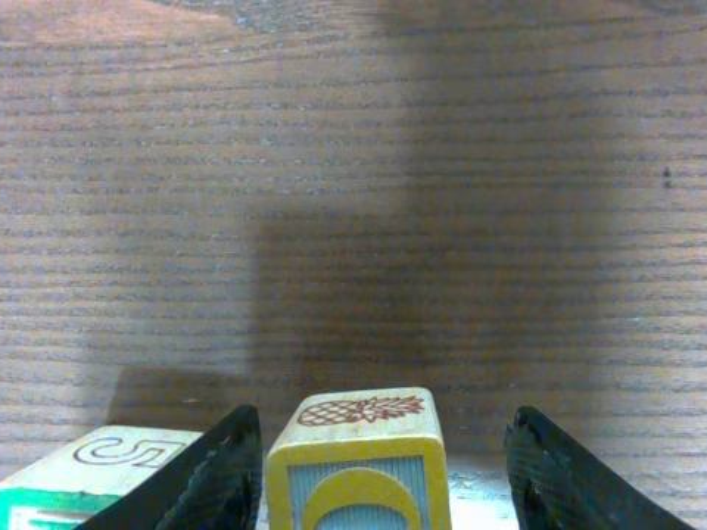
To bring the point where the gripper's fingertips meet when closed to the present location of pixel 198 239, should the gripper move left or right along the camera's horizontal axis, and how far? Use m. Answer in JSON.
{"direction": "left", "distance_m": 0.040}

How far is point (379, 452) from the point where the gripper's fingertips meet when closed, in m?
0.02

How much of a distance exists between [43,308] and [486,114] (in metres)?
0.11

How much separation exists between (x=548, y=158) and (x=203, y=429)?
0.10 metres

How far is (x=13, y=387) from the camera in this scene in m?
0.12

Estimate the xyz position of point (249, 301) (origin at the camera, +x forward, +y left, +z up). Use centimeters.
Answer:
(10.9, 2.3, -0.8)

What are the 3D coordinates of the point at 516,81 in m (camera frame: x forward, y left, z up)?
(0.104, -0.036, 0.041)

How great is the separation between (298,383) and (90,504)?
43 millimetres

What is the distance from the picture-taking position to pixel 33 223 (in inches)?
4.50

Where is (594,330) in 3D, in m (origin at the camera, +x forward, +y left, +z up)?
(0.102, -0.053, -0.014)

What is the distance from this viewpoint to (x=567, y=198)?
4.04 inches

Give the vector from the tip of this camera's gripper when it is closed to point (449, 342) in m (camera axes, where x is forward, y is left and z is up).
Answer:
(0.010, -0.017, 0.017)

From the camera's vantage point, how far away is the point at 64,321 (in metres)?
0.11

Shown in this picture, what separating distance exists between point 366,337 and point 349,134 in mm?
46

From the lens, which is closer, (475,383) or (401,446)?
(401,446)

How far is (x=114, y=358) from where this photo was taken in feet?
0.37

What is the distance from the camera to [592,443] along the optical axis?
10.2 cm

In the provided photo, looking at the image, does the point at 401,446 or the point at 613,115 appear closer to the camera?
the point at 401,446

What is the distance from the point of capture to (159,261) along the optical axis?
11.1 centimetres

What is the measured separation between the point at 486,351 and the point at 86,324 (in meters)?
0.09

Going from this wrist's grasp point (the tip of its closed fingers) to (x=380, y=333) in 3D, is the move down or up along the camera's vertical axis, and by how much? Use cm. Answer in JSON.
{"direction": "up", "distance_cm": 1.9}

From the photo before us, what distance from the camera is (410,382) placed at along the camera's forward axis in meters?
0.11

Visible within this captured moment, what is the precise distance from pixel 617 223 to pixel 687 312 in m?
0.03

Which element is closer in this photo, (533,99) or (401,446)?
(401,446)

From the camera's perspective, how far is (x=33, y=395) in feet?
0.38
